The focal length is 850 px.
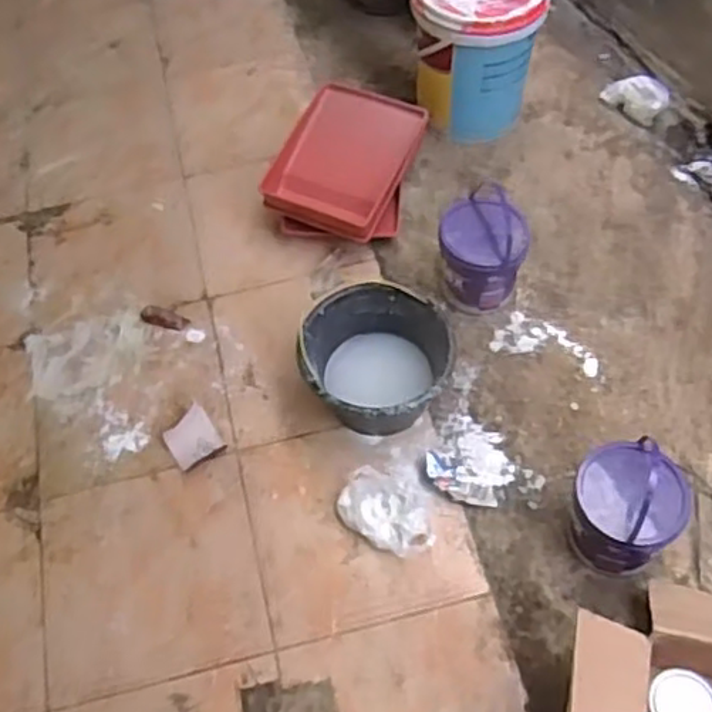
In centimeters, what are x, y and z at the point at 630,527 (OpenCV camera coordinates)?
(44.9, 28.1, 141.8)

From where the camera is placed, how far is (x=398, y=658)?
149.8 centimetres

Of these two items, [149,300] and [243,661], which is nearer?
[243,661]

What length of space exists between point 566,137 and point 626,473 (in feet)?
3.37

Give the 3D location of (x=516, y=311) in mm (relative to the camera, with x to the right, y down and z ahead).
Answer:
(346, -97, 1847)

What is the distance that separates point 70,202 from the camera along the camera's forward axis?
2.08 m

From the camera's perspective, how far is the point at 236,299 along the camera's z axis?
6.289ft

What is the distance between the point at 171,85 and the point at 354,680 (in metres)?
1.63

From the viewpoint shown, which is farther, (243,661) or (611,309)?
(611,309)

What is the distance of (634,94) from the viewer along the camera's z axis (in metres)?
2.15

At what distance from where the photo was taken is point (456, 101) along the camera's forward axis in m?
2.00

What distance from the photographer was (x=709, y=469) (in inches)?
64.76

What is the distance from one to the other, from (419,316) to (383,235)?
0.33 metres

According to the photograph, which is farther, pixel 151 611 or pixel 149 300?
pixel 149 300

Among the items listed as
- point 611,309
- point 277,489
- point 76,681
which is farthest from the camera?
point 611,309

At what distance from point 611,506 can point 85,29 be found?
6.839 feet

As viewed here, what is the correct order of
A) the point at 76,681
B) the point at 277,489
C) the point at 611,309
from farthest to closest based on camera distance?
1. the point at 611,309
2. the point at 277,489
3. the point at 76,681

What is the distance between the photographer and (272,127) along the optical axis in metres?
2.18

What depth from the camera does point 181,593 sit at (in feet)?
5.14

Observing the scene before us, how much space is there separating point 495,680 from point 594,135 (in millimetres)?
1357

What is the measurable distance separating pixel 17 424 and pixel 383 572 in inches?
32.80

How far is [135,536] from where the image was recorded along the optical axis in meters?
1.61

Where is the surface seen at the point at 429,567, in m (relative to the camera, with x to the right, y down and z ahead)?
(0.132, 0.381, 1.556)
